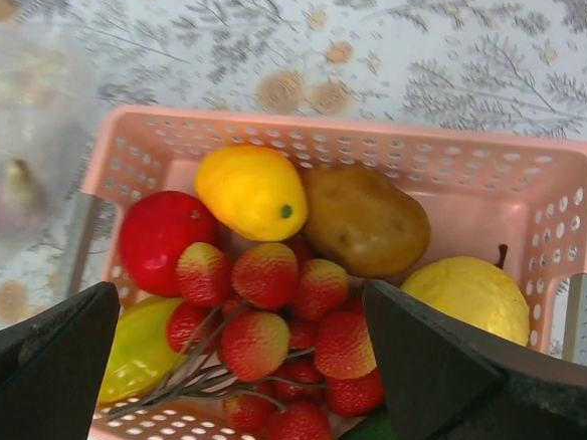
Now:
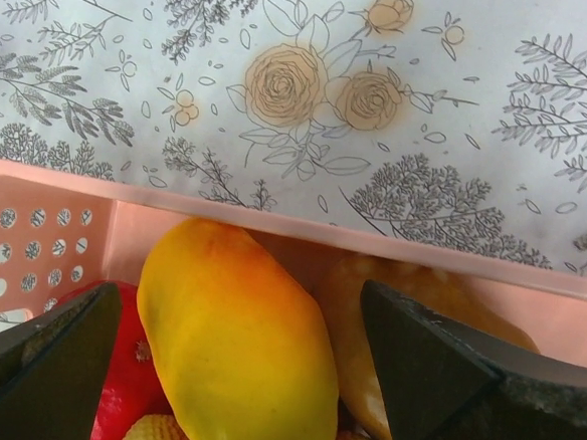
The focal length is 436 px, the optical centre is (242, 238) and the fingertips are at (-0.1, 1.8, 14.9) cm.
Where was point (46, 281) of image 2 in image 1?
[131, 195]
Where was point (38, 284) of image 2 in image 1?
[127, 194]
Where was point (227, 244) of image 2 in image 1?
[247, 145]
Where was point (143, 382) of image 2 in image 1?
[194, 227]
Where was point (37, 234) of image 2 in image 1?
[132, 161]
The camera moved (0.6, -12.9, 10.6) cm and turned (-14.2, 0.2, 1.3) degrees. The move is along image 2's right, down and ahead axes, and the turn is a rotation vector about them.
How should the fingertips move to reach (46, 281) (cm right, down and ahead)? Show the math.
In image 1: (131, 195)
Lens distortion: small
Corrected for the turn = (131, 195) rotated by (14.2, -0.2, -1.3) degrees = (121, 83)
Disparity in y = 83 - 281 = -198 px
Pixels from centre = 83 - 238 = -155 px
Depth = (focal length · move down - pixels from centre · move ahead) / disparity = (436 · (-12.9) - (-155) · 10.6) / (-198) = (-5624.4 - (-1643)) / (-198) = -3981.4 / (-198) = 20.1 cm
Right of the camera = (x - centre x) · depth / focal length = (46 - 242) · 20.1 / 436 = -9.0 cm
Down from the camera = (y - centre y) · depth / focal length = (281 - 238) · 20.1 / 436 = 2.0 cm
From the fingertips = (right, down, depth) - fingertips = (-9.0, 2.0, 20.1) - (-0.1, 1.8, 14.9) = (-8.9, 0.2, 5.2) cm
Would the fingertips close on that exact spot? no
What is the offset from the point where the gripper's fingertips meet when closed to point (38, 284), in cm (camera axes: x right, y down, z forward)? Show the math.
In image 1: (127, 194)
Lens distortion: small
Corrected for the turn = (127, 194) rotated by (14.2, -0.2, -1.3) degrees = (116, 82)
Disparity in y = 82 - 284 = -202 px
Pixels from centre = 82 - 238 = -156 px
Depth = (focal length · move down - pixels from centre · move ahead) / disparity = (436 · (-12.9) - (-156) · 10.6) / (-202) = (-5624.4 - (-1653.6)) / (-202) = -3970.8 / (-202) = 19.7 cm
Right of the camera = (x - centre x) · depth / focal length = (38 - 242) · 19.7 / 436 = -9.2 cm
Down from the camera = (y - centre y) · depth / focal length = (284 - 238) · 19.7 / 436 = 2.1 cm
From the fingertips = (right, down, depth) - fingertips = (-9.2, 2.1, 19.7) - (-0.1, 1.8, 14.9) = (-9.1, 0.3, 4.8) cm
Would the fingertips close on that exact spot? no
